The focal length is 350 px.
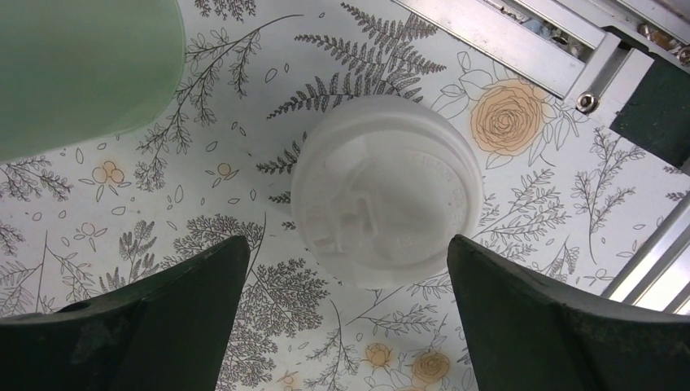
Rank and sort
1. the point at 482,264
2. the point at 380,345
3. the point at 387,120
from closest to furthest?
the point at 482,264
the point at 387,120
the point at 380,345

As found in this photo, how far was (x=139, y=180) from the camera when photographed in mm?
202

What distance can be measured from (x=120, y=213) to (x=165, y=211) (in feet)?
0.09

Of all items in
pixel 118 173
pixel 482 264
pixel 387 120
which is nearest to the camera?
pixel 482 264

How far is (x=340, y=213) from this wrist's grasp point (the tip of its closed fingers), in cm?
1.3

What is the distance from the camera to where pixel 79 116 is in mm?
189

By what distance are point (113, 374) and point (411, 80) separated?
0.567 feet

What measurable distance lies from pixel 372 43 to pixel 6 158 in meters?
0.21

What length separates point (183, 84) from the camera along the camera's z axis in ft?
0.61

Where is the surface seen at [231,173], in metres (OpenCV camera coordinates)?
(-0.067, -0.015, 0.202)

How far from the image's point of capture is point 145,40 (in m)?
0.18

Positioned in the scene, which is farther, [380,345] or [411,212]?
[380,345]

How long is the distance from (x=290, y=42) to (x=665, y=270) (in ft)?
0.89

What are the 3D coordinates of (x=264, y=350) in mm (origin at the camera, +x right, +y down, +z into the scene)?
(-58, 104, 242)

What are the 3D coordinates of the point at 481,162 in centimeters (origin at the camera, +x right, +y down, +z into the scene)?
(7.6, -2.1, 20.1)

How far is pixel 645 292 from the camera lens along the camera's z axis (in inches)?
9.07

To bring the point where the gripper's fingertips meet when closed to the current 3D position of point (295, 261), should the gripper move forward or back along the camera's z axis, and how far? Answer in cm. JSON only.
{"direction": "forward", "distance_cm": 7.1}

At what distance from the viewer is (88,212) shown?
8.19 inches

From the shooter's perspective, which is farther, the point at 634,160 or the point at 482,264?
the point at 634,160

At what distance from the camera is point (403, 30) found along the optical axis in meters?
0.18

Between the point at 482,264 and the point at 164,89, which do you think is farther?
the point at 164,89

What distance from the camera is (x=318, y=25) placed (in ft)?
0.58

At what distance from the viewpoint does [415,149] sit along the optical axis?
0.14 m

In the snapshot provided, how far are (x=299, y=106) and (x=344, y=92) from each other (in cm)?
2.6

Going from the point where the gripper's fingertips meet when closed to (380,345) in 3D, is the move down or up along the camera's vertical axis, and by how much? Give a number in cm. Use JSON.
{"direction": "down", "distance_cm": 8.2}

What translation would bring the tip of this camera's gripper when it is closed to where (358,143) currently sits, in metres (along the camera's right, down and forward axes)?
(0.005, -0.041, -0.007)

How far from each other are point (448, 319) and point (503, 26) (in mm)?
182
